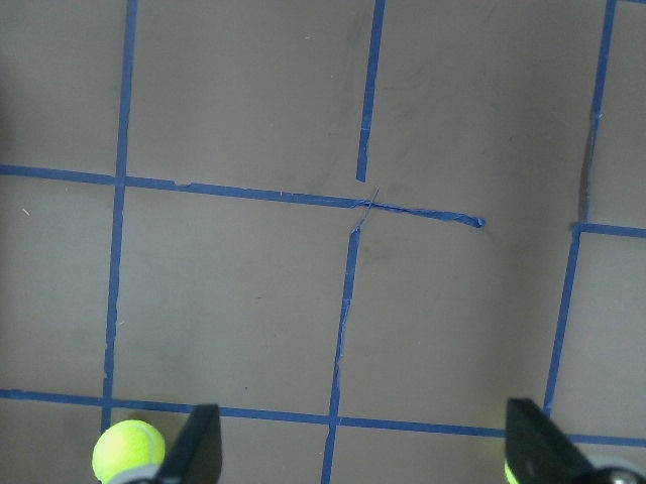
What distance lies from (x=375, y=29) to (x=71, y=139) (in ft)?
1.064

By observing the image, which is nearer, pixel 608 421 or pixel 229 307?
pixel 229 307

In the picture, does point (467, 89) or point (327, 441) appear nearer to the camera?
point (467, 89)

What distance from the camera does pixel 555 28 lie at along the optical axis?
0.473 metres

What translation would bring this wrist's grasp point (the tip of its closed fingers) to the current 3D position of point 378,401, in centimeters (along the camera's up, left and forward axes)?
(-11.6, -4.7, 35.3)

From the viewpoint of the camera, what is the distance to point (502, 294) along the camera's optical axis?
505 millimetres

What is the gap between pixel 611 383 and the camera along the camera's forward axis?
1.712 ft

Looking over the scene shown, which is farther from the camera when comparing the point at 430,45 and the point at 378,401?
the point at 378,401

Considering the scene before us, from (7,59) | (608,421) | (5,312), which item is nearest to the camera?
(7,59)

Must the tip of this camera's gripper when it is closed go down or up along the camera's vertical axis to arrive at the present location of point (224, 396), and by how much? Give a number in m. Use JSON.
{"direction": "down", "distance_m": 0.108}

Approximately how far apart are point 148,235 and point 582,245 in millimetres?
458

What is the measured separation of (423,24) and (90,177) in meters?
0.369

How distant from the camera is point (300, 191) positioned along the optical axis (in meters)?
0.483

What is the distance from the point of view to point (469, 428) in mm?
522

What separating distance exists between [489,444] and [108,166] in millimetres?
507

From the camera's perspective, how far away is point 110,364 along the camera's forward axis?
497 mm

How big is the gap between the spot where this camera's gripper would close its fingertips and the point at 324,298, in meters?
0.338

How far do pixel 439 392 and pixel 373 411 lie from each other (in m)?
0.075

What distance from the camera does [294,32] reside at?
1.524ft

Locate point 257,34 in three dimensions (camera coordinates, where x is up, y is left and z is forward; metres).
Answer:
(0.207, 0.066, 0.463)

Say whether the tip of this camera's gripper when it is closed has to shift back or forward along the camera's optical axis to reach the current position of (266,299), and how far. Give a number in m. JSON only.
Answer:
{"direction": "forward", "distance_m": 0.335}

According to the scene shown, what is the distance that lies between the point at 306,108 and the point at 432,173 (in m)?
0.146

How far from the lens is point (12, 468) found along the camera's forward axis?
507mm

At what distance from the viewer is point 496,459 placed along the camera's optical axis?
0.527 m

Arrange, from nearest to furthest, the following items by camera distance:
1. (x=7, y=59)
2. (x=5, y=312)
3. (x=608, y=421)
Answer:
(x=7, y=59)
(x=5, y=312)
(x=608, y=421)

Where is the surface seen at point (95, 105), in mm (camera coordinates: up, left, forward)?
(138, 228, 465)

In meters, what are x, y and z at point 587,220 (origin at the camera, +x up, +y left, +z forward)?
(0.025, -0.281, 0.498)
